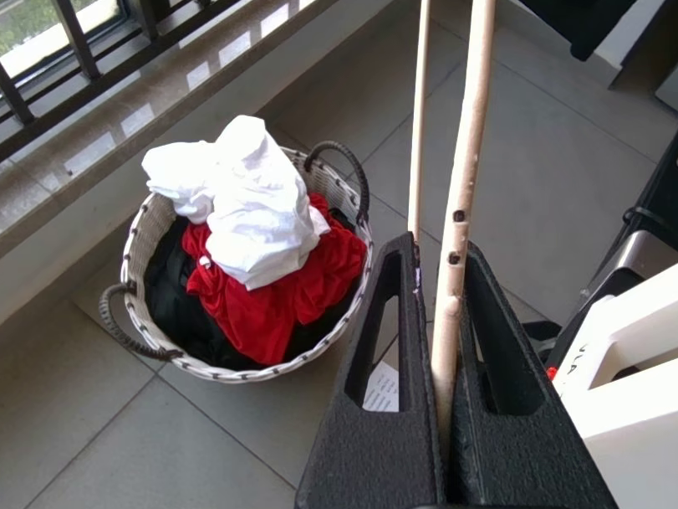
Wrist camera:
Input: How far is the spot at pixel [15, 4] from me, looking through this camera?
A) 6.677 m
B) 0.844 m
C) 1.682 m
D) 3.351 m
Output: B
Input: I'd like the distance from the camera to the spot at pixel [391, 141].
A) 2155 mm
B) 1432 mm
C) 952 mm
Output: B
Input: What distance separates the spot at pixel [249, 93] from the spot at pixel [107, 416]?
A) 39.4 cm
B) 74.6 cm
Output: B
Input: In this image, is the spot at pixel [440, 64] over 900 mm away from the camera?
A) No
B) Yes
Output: B
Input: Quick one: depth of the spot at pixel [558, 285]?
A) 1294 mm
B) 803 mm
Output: A
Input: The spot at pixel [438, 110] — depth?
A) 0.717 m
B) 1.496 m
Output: B
